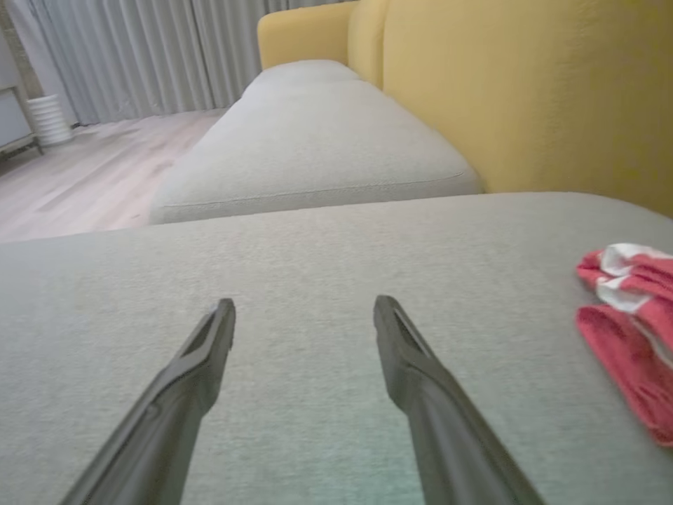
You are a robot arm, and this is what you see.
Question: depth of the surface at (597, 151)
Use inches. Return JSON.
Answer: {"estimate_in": 18.8}

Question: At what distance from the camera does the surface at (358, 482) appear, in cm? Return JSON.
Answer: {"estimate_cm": 13.6}

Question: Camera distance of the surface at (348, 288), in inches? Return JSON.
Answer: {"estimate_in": 9.5}

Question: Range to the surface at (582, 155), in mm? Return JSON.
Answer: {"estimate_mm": 482}

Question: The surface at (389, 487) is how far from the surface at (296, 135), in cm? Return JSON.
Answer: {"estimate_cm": 64.0}

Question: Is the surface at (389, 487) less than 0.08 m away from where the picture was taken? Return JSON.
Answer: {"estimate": false}

